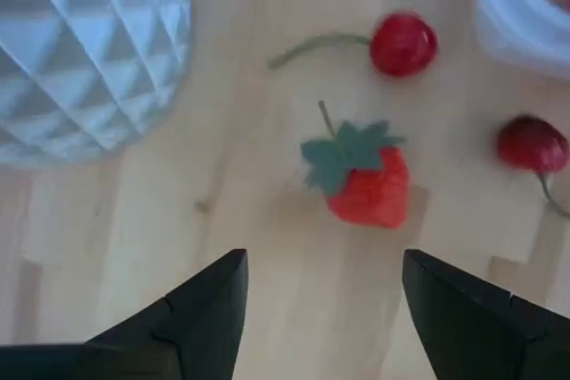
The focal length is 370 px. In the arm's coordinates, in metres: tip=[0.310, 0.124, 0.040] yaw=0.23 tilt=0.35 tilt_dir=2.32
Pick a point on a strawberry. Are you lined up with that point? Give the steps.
Strawberry: pixel (359, 173)
Spot straight below the gripper: (346, 240)
Error right in the picture ≈ 0.005 m
Error up in the picture ≈ 0.027 m
Picture right, in the arm's axes = (cos(yaw), sin(yaw)) = (cos(0.23), sin(0.23)) = (0.974, 0.228)
Picture up, in the arm's axes = (-sin(yaw), cos(yaw)) = (-0.228, 0.974)
Move = error right × picture right + error up × picture up = 0.005 × (0.974, 0.228) + 0.027 × (-0.228, 0.974) = (-0.001, 0.027) m
Target = tip + move = (0.310, 0.124) + (-0.001, 0.027) = (0.309, 0.151) m
Distance to move = √((-0.001)² + 0.027²) = 0.027 m
Lined up (within 0.02 m)? 0.027 ≥ 0.02, so no
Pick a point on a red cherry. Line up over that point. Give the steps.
Red cherry: pixel (404, 45)
Spot straight below the gripper: (346, 240)
Error right in the picture ≈ 0.020 m
Error up in the picture ≈ 0.072 m
Picture right, in the arm's axes = (cos(yaw), sin(yaw)) = (cos(0.23), sin(0.23)) = (0.974, 0.228)
Picture up, in the arm's axes = (-sin(yaw), cos(yaw)) = (-0.228, 0.974)
Move = error right × picture right + error up × picture up = 0.020 × (0.974, 0.228) + 0.072 × (-0.228, 0.974) = (0.003, 0.075) m
Target = tip + move = (0.310, 0.124) + (0.003, 0.075) = (0.313, 0.199) m
Distance to move = √(0.003² + 0.075²) = 0.075 m
Already lined up (within 0.02 m)? 0.075 ≥ 0.02, so no
